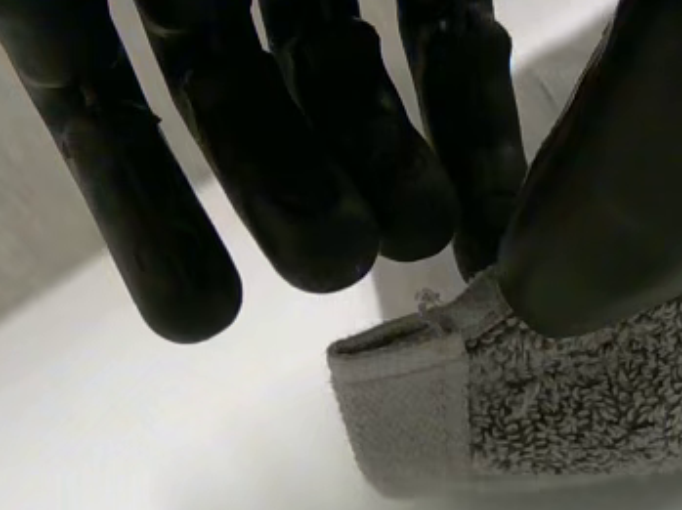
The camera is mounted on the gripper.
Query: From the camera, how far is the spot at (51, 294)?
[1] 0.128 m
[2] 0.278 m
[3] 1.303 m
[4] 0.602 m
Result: 4
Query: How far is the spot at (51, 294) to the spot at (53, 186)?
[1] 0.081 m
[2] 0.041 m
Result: 1
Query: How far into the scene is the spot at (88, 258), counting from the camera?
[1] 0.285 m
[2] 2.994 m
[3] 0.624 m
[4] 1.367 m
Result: 3
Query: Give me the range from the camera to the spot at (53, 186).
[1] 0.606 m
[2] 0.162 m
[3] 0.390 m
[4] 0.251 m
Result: 1
